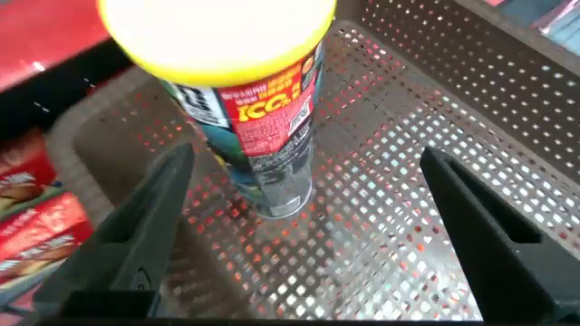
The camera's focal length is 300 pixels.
**What's the camera's distance to pixel (498, 215)? Roughly is fine.**
Close to 3 inches.

**How far from the camera would you say pixel (501, 253) is? Roughly is fine.**
3 inches, roughly.

